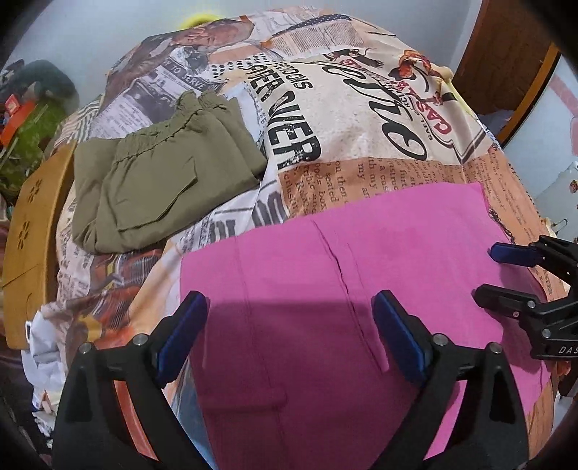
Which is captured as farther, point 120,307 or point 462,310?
point 120,307

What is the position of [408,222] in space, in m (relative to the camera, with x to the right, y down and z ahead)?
(0.088, -0.007, 0.148)

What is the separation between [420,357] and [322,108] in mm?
233

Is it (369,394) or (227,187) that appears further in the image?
(227,187)

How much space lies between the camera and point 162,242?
0.705ft

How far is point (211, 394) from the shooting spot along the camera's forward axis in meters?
0.08

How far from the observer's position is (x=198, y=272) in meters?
0.13

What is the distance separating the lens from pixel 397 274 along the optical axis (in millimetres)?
121

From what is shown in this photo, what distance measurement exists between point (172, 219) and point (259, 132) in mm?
137

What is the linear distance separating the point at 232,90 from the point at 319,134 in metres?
0.19

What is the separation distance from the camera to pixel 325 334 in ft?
0.33

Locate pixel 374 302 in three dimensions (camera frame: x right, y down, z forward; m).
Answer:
(0.044, 0.036, 0.106)

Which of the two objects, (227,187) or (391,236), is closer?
(391,236)

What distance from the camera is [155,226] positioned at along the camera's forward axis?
0.661 ft

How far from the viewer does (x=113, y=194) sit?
21.2 cm

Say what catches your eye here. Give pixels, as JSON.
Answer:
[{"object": "yellow wooden board", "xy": [33, 231]}, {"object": "brown door", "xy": [506, 62]}]

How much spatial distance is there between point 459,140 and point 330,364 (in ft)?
1.14

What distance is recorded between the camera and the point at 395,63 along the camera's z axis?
29.0 centimetres
